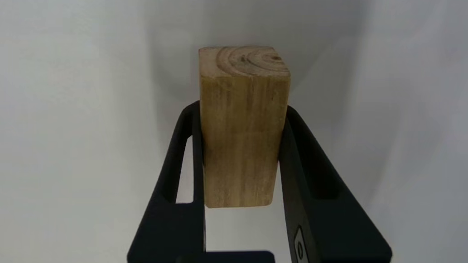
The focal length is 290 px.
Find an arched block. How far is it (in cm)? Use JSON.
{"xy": [242, 133], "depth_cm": 10.0}
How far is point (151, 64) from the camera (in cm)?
12.0
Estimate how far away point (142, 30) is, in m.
0.113
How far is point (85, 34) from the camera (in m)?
0.114
